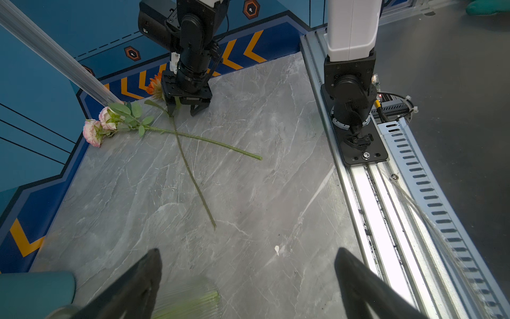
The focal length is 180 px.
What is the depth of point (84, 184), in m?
0.503
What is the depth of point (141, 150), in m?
0.501
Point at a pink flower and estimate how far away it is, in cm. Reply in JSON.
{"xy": [93, 127], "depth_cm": 52.8}
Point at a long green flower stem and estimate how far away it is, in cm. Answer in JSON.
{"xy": [176, 133], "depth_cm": 48.8}
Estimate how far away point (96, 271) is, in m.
0.368
